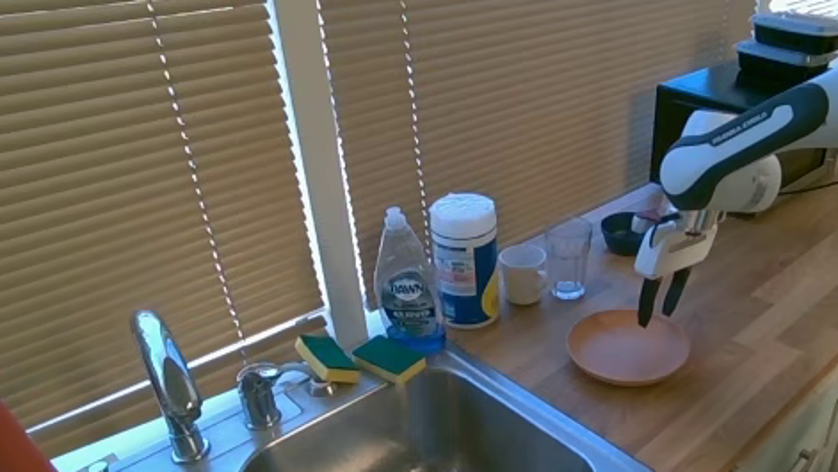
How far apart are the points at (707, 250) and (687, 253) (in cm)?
7.5
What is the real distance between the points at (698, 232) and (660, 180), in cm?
16.9
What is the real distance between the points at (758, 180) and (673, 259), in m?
0.191
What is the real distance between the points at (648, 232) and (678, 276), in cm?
16.3
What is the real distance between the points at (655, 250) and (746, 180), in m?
0.168
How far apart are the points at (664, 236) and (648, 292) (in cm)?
11.2
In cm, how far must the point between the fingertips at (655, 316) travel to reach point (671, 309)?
4.1
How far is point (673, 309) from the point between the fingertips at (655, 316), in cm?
4.2
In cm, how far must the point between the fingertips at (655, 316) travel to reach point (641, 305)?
6.1
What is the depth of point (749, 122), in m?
0.866
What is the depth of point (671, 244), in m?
1.085
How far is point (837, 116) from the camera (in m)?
0.802
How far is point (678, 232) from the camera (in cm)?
108.1
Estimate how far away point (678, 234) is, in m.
1.082
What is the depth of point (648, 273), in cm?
107.0
